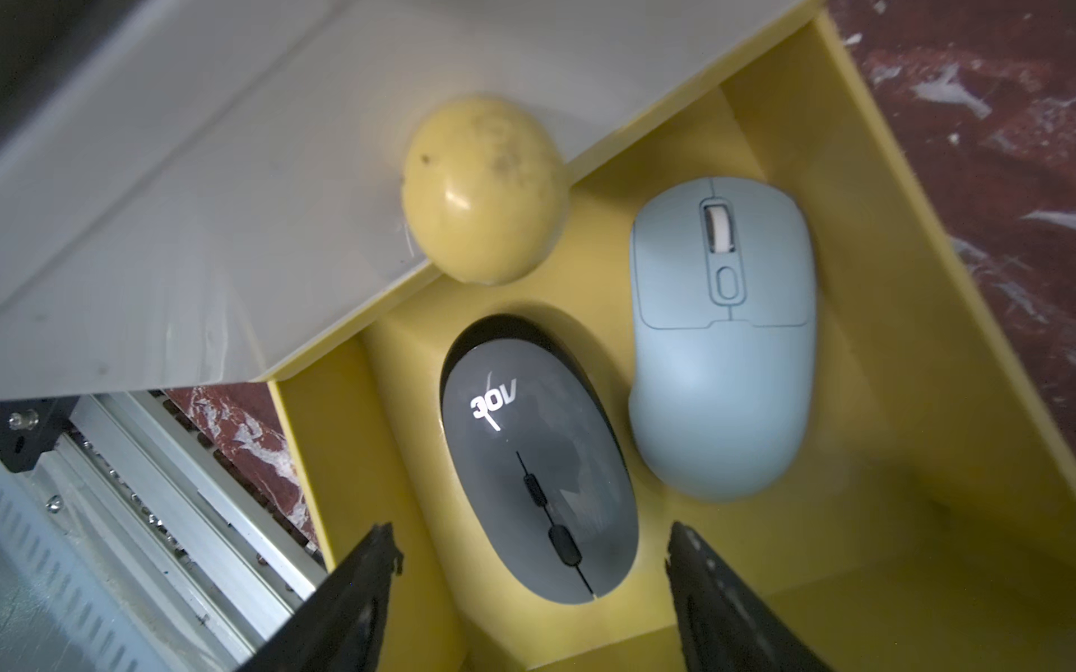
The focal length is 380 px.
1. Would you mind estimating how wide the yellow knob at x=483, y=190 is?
~2.5 cm
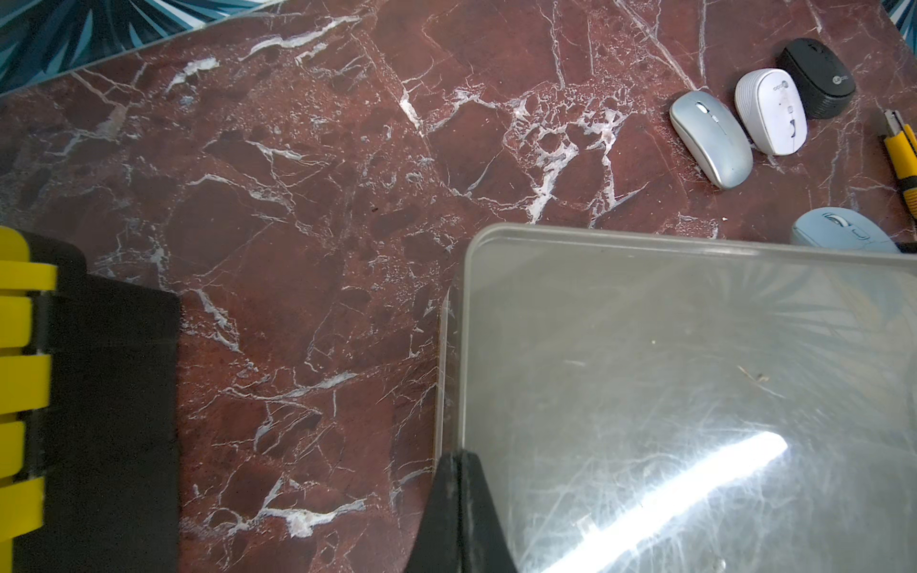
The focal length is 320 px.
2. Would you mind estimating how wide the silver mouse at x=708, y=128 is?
~5.8 cm
